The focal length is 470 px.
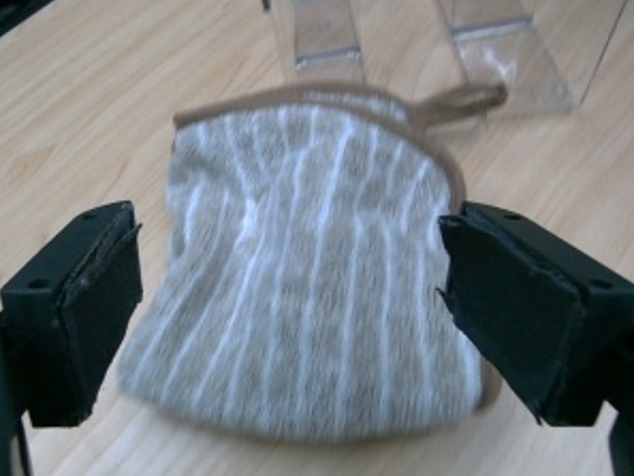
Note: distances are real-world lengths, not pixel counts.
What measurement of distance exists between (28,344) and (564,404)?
87mm

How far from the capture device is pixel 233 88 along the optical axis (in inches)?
11.86

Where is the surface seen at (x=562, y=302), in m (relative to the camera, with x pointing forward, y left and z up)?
(0.078, -0.038, -0.010)

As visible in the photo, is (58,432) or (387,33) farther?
(387,33)

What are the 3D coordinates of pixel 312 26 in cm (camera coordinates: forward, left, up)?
(32.9, 0.4, 14.9)

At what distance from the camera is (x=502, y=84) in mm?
267

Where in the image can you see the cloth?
(312, 284)

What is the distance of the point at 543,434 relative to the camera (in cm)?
17.1

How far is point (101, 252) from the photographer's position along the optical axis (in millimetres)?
82

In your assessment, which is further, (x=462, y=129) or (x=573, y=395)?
(x=462, y=129)

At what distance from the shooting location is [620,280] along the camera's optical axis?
77 mm

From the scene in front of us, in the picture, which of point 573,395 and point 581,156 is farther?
point 581,156

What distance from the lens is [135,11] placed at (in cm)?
37.8

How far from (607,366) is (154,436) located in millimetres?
165

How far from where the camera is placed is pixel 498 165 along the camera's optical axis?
240mm

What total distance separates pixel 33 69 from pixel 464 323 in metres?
0.393

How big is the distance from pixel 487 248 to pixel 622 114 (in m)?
0.203

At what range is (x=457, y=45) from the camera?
295mm
